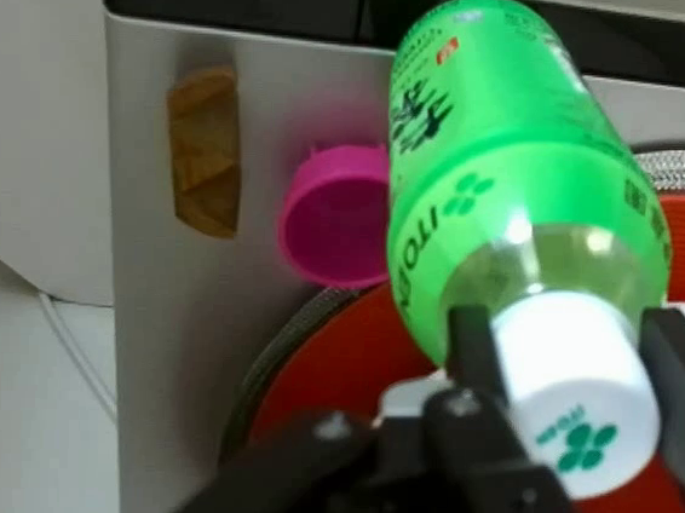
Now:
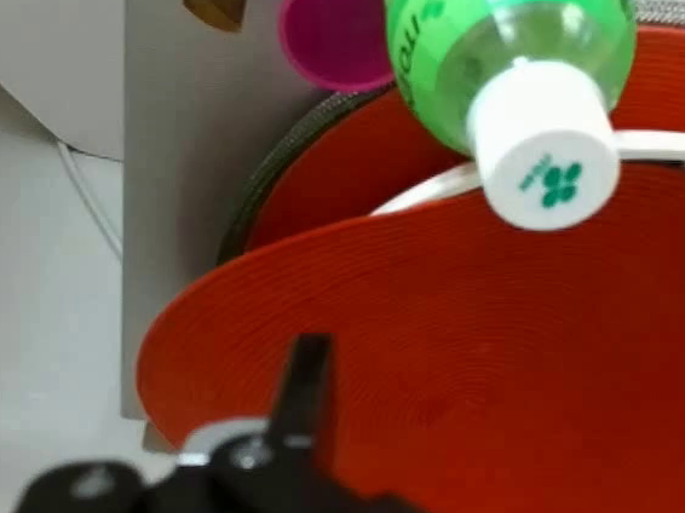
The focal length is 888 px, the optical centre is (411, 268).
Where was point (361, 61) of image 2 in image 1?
[363, 255]
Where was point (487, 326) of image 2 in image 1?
hidden
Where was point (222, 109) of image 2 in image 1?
[217, 304]
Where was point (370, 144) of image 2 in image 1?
[377, 329]
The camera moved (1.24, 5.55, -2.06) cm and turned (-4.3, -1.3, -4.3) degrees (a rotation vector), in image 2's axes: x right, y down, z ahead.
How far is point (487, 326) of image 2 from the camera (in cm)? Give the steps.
In image 1: hidden, so can't triangulate
Depth ≈ 43.9 cm
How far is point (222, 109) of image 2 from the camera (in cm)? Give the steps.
In image 1: (217, 304)
Lens distortion: small
With the camera's turn undone = (217, 304) rotated by (4.3, 1.3, 4.3) degrees = (238, 224)
Parallax in y = 224 − 109 = 115 px
Pixels from centre = 224 − 268 = -44 px
Depth = (focal length × move down − pixels from centre × move ahead) / parallax = (888 × 5.55 − (-44) × (-2.06)) / 115 = (4928.4 − 90.64) / 115 = 4837.76 / 115 = 42.1 cm
